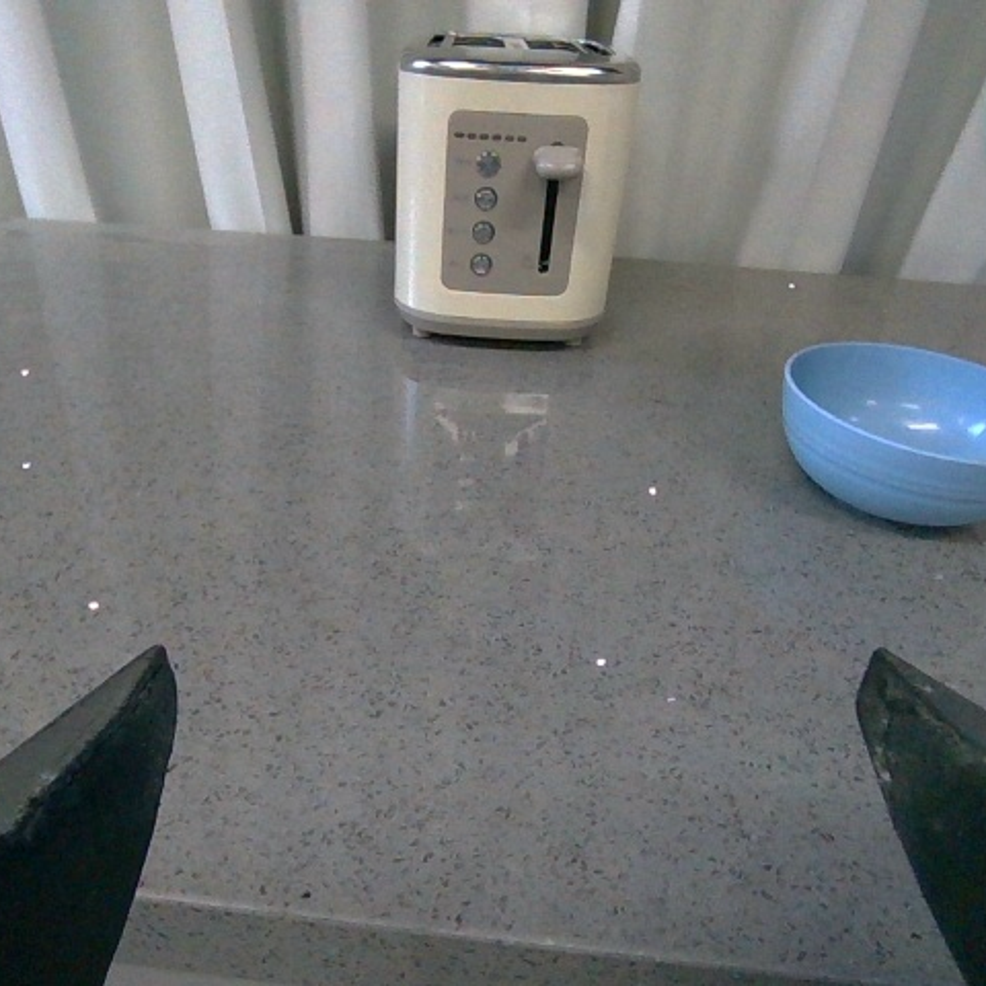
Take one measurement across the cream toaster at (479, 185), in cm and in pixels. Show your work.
True span ≈ 14.6 cm
Opposite edges: (397, 181), (621, 193)
Span in pixels = √((621 - 397)² + (193 - 181)²) = 224 px
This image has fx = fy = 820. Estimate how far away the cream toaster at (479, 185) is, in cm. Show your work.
Depth = focal length × true span / span in pixels = 820 × 14.6 / 224 = 53.4 cm
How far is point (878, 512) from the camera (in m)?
0.399
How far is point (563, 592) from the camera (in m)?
0.360
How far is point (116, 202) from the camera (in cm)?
86.4
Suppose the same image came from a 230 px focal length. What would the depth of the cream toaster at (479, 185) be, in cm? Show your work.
Depth = focal length × true span / span in pixels = 230 × 14.6 / 224 = 15.0 cm
